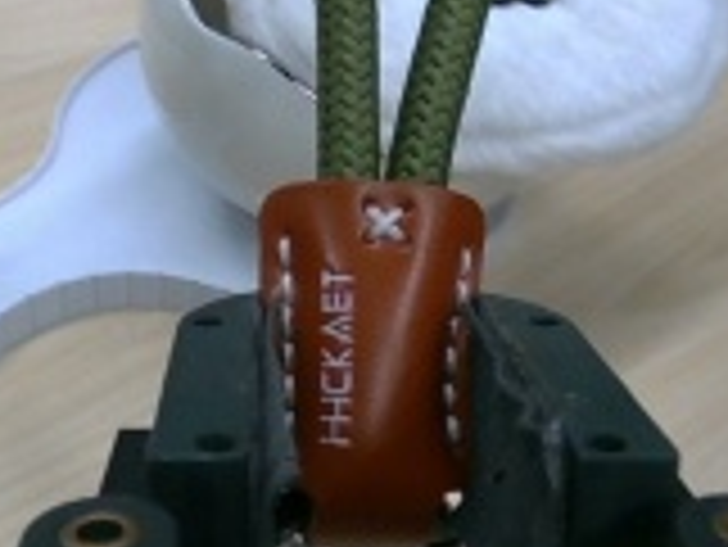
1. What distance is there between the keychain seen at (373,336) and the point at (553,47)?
About 18.1 centimeters
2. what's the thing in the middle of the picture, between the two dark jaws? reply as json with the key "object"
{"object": "brown leather tab with braided green cord"}
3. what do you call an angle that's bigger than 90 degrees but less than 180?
an obtuse angle
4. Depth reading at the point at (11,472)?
About 25.7 centimeters
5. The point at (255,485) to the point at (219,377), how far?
About 1.3 centimeters
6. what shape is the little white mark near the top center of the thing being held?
an x
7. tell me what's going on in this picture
a dark gripper is holding a stitched brown leather tab with green braided cord coming out of it, with some white objects on a light wood surface behind.
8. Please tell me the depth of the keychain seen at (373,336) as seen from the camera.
About 10.1 centimeters
